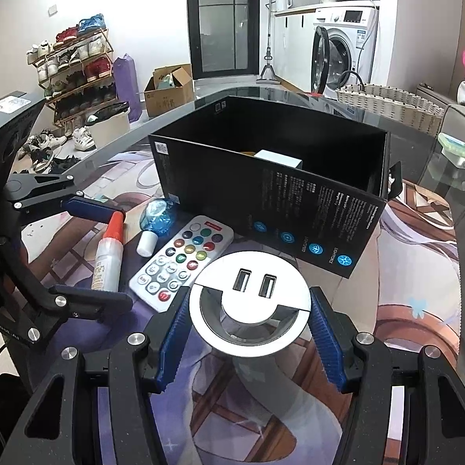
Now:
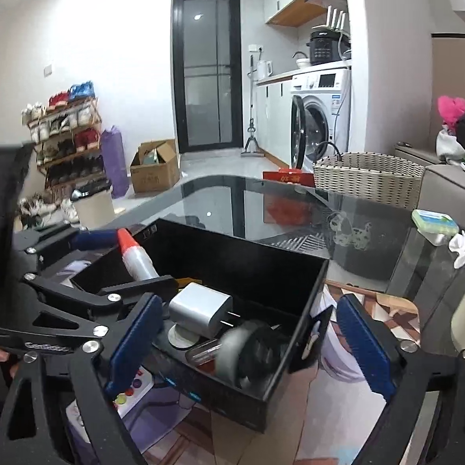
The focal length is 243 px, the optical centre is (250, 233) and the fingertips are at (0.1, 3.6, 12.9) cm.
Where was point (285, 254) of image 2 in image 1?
[348, 127]
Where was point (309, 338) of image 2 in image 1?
[384, 181]
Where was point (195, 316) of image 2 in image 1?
[280, 164]
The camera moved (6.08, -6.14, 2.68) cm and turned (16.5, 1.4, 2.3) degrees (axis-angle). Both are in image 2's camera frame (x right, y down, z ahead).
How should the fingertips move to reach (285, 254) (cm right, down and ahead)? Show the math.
Match in image 1: (348, 127)
Lens distortion: too large to triangulate
Depth: about 18.9 cm
Right of the camera = (x - centre x) * depth / focal length = (285 - 250) * 18.9 / 243 = 2.7 cm
Down from the camera = (y - centre y) * depth / focal length = (254 - 233) * 18.9 / 243 = 1.6 cm
Offset = (right, down, depth) - fingertips = (2.7, 1.6, 18.9) - (0.1, 3.6, 12.9) = (2.6, -2.0, 6.0) cm
Between the fingers? no
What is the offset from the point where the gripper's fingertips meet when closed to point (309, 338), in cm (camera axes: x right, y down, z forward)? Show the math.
Match in image 1: (384, 181)
Lens distortion: too large to triangulate
Depth: about 14.2 cm
Right of the camera: about 3.8 cm
Down from the camera: about 6.8 cm
Offset = (right, down, depth) - fingertips = (3.8, 6.8, 14.2) - (0.1, 3.6, 12.9) = (3.7, 3.2, 1.3) cm
Between the fingers? no
